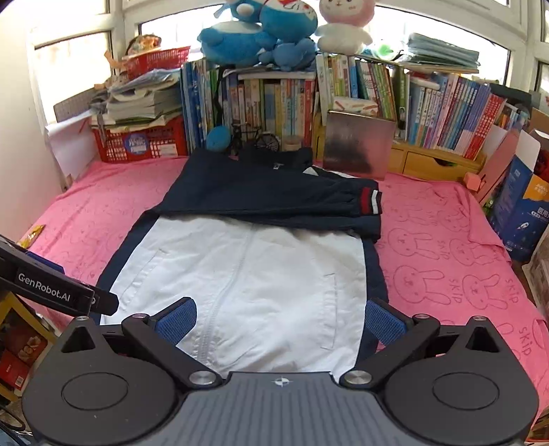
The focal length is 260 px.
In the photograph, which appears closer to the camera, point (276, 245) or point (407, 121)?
point (276, 245)

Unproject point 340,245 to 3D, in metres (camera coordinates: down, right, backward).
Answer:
(0.036, 0.105, -0.407)

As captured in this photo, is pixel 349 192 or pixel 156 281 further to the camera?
pixel 349 192

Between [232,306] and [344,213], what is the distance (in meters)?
0.273

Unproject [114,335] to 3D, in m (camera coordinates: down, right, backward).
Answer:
(0.037, -0.055, -0.071)

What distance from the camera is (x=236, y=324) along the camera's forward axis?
0.287 meters

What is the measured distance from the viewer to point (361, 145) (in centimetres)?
59.7

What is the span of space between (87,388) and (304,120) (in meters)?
0.708

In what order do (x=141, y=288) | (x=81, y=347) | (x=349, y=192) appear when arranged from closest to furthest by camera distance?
(x=81, y=347) → (x=141, y=288) → (x=349, y=192)

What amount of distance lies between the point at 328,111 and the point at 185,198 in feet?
1.274

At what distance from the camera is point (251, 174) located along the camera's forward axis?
58.8 cm

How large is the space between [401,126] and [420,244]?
36.0cm

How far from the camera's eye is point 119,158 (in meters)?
0.747

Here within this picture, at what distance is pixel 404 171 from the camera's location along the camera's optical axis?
63.5 centimetres

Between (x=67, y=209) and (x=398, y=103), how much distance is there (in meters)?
0.948

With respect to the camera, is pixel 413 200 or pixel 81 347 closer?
pixel 81 347

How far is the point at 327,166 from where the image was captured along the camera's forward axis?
25.54 inches

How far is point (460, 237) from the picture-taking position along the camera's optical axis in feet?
1.473

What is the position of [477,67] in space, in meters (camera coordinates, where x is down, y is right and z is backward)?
(-0.443, 0.550, -0.458)

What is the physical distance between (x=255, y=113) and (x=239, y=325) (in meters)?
0.575

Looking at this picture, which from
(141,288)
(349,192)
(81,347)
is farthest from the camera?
(349,192)

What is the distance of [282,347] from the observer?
26.5cm

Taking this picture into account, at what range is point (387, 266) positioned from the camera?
1.318ft
